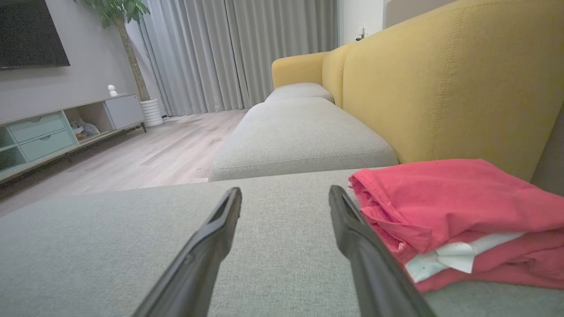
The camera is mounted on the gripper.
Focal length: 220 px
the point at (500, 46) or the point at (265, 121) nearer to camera That's the point at (500, 46).
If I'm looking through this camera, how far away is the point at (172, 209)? I'd estimate 34.4 centimetres.
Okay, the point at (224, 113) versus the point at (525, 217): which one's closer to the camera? The point at (525, 217) is closer.
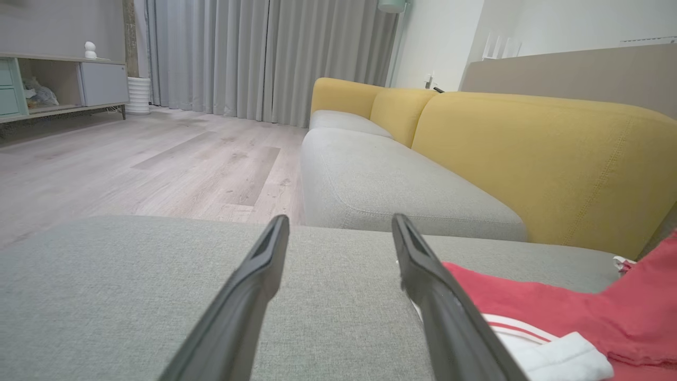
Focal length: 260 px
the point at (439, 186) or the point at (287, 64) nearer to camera That's the point at (439, 186).
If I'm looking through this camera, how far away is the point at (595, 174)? I'd estimate 59.1 centimetres.
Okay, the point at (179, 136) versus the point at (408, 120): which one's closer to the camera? The point at (408, 120) is closer.
